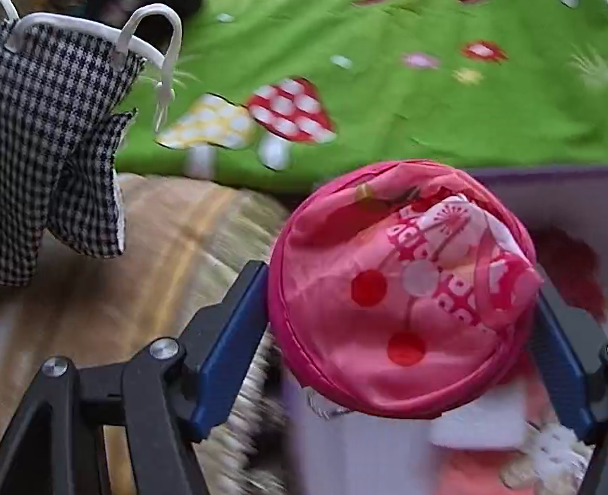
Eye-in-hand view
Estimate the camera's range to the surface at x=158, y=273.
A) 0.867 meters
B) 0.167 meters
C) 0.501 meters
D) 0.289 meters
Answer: B
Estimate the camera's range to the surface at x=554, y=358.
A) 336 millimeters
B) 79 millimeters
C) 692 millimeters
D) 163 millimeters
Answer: B
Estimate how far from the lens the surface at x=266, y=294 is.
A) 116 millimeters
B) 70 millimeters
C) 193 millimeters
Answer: A
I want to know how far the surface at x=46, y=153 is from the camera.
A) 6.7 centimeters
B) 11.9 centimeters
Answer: B
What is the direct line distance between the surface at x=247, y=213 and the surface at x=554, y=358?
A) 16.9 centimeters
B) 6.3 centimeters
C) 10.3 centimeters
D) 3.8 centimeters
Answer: A
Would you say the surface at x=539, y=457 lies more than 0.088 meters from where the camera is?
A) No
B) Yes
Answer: B
